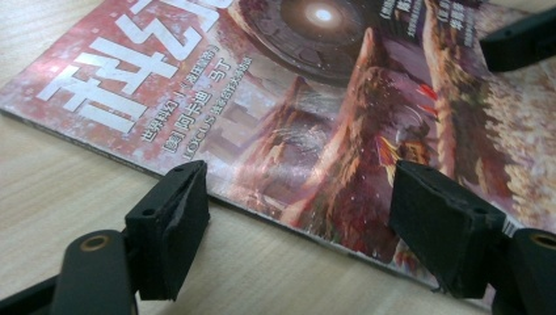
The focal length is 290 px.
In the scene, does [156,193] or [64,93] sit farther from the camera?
[64,93]

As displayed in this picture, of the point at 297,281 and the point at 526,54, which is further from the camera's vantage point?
the point at 526,54

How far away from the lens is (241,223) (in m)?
0.107

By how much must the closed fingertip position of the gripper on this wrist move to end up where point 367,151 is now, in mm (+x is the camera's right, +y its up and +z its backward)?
(29, 10, -9)

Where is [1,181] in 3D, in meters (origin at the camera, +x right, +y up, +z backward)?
(-0.100, -0.009, -0.103)

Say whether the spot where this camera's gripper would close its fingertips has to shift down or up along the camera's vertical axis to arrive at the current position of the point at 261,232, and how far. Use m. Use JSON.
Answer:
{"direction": "down", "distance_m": 0.021}

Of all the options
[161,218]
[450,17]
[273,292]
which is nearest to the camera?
[161,218]

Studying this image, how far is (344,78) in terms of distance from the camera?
141 millimetres

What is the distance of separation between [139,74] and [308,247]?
0.356 ft

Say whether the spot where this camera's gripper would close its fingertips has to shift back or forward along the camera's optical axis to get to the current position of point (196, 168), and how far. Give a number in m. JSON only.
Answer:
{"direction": "back", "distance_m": 0.028}

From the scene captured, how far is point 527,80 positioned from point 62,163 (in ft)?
0.751

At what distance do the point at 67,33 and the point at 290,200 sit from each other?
13.8 cm

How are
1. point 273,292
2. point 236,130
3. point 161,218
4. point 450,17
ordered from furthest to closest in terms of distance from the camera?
point 450,17, point 236,130, point 273,292, point 161,218

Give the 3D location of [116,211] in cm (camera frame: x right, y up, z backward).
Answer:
(-5.9, -2.0, -10.3)

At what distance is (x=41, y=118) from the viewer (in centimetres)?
11.7

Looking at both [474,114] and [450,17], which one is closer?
[474,114]

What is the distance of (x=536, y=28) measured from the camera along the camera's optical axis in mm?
131

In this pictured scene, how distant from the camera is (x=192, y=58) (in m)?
0.138

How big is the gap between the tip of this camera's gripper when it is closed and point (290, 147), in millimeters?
14

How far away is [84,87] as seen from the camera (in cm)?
12.7

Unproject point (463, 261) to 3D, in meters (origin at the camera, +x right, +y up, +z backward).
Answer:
(0.042, -0.023, -0.063)

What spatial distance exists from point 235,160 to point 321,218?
0.041 m

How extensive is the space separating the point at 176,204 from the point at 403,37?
15.5cm

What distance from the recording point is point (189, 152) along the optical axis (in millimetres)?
116

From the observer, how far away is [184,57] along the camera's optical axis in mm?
139

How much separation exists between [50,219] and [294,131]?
3.78 inches

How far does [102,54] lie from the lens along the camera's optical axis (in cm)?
13.6
